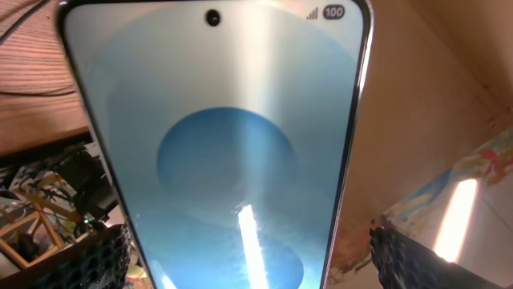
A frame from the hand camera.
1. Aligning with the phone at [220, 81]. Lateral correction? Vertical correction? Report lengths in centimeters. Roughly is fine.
It needs 1 cm left and 6 cm up.
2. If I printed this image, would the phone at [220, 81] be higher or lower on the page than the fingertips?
The phone at [220, 81] is higher in the image.
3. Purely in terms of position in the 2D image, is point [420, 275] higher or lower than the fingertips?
Point [420, 275] is lower in the 2D image.
